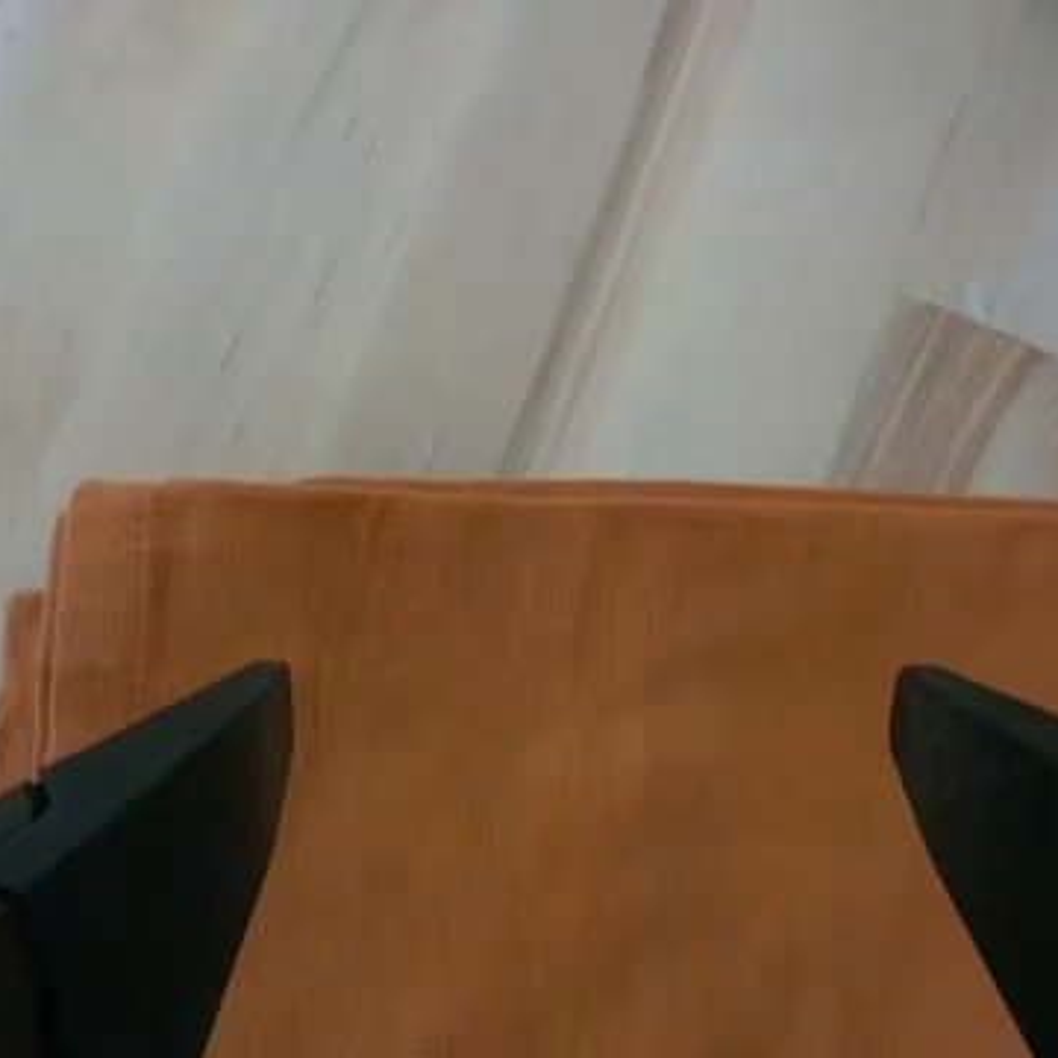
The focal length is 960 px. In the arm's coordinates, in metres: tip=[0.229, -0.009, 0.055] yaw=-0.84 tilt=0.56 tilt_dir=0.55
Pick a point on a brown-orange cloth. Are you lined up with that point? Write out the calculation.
Brown-orange cloth: pixel (603, 868)
Spot straight below the gripper: (539, 712)
Offset right in the image ~ 0.011 m
Offset up in the image ~ -0.026 m
Image right, in the arm's axes = (cos(yaw), sin(yaw)) = (cos(-0.84), sin(-0.84)) = (0.667, -0.745)
Image up, in the arm's axes = (-sin(yaw), cos(yaw)) = (0.745, 0.667)
Move = offset right * image right + offset up * image up = 0.011 * (0.667, -0.745) + (-0.026) * (0.745, 0.667) = (-0.012, -0.026) m
Goal = tip + move = (0.229, -0.009) + (-0.012, -0.026) = (0.217, -0.035) m
Distance to move = sqrt((-0.012)**2 + (-0.026)**2) = 0.029 m
Lined up (within 0.02 m)? 0.029 >= 0.02, so no
